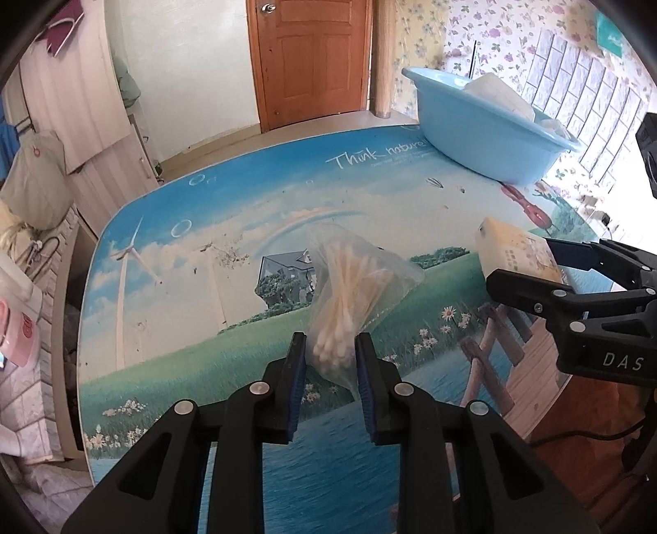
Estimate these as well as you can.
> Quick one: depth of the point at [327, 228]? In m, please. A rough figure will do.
0.18 meters
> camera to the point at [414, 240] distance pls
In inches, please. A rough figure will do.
7 inches
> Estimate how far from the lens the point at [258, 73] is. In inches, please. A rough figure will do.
44 inches
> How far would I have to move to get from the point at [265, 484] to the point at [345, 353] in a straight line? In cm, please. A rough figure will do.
8 centimeters
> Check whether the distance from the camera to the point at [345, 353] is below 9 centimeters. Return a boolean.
false
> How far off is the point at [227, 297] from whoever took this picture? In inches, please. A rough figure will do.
6 inches
